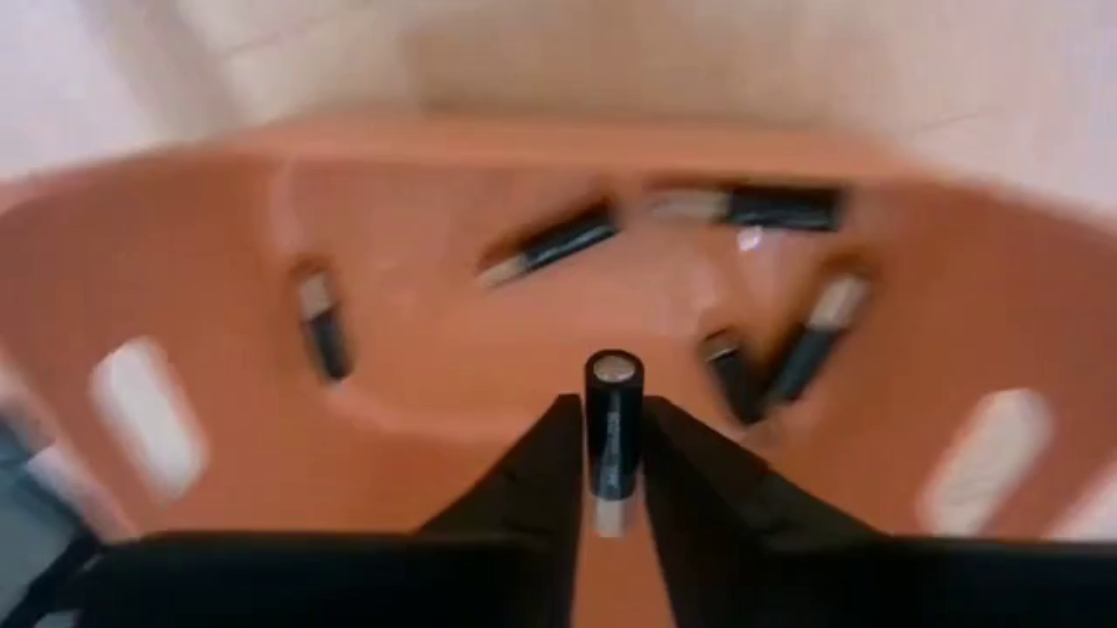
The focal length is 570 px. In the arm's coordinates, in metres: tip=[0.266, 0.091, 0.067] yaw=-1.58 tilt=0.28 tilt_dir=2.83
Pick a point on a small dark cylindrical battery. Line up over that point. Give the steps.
Small dark cylindrical battery: pixel (609, 419)
Spot straight below the gripper: (615, 412)
Gap right in the picture ≈ -0.001 m
Gap up in the picture ≈ 0.009 m
Picture right, in the arm's axes = (cos(yaw), sin(yaw)) = (cos(-1.58), sin(-1.58)) = (-0.009, -1.000)
Picture up, in the arm's axes = (-sin(yaw), cos(yaw)) = (1.000, -0.009)
Move = gap right × picture right + gap up × picture up = -0.001 × (-0.009, -1.000) + 0.009 × (1.000, -0.009) = (0.009, 0.001) m
Goal = tip + move = (0.266, 0.091) + (0.009, 0.001) = (0.275, 0.092) m
Length of the move = √(0.009² + 0.001²) = 0.009 m
Already lined up (within 0.02 m)? 0.009 < 0.02, so yes
